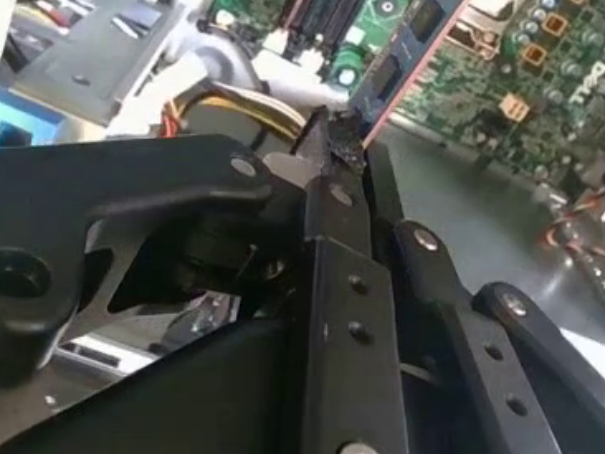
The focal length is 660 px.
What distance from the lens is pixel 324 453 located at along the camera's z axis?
6.4 cm

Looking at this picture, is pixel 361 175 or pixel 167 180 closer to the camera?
pixel 167 180

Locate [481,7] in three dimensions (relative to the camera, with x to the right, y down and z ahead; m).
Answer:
(0.092, -0.113, 0.328)

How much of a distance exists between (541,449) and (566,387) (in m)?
0.027

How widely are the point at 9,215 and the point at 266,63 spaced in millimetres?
289

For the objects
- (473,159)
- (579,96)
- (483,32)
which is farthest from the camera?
(473,159)

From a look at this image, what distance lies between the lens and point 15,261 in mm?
74

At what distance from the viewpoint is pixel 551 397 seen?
100 millimetres

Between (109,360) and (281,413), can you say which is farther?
(109,360)

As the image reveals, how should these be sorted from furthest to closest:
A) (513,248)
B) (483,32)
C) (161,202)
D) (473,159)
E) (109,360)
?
(473,159) → (483,32) → (513,248) → (109,360) → (161,202)

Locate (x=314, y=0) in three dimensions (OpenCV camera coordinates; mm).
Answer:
(6, -115, 326)

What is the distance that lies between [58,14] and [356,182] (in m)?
0.219

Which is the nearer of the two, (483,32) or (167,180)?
(167,180)

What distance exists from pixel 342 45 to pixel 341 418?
0.300m

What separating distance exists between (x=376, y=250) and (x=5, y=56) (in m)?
0.170

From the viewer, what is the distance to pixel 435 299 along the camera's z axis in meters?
0.103

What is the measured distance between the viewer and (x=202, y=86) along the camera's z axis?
35.6 centimetres

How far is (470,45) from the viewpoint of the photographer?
34.1 cm

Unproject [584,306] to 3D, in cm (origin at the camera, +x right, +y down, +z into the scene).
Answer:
(12.8, 3.6, 29.4)

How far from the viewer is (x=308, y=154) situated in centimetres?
15.1

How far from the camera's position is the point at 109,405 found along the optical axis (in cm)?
6.7

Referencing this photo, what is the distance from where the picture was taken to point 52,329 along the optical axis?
0.226ft

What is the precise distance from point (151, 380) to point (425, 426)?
3.5 centimetres
